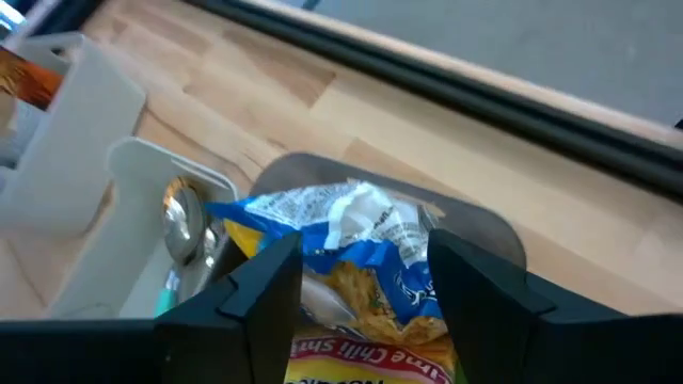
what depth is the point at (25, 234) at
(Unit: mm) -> Maybe 386 mm.
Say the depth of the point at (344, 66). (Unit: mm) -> Estimated at 311 mm.
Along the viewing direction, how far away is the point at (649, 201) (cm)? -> The point at (649, 201) sits about 19.4 cm away.
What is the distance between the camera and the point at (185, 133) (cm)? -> Roughly 35.3 cm from the viewpoint.
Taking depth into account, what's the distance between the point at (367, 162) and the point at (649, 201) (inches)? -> About 6.8 in, straight-line.
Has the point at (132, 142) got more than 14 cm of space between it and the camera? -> Yes
